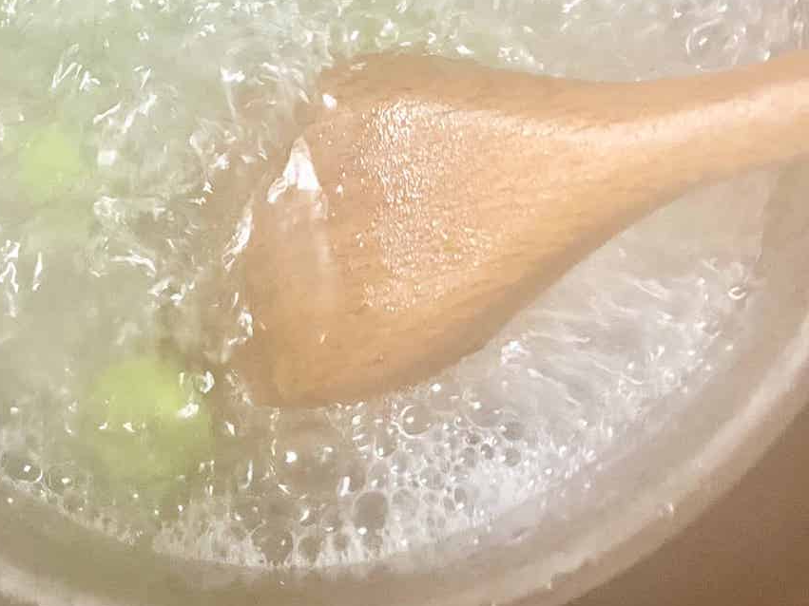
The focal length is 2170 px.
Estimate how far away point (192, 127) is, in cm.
36.4
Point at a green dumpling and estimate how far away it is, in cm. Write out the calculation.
Pixel: (146, 422)
Edge pixels: (114, 361), (177, 480)
Size in pixels = sqrt((177 - 114)^2 + (480 - 361)^2) = 135 px
Real size: about 2.2 cm
Depth = focal length * real size / size in pixels = 2170 * 2.2 / 135 = 35.4 cm
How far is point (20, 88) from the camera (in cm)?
36.3
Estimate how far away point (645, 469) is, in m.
0.354
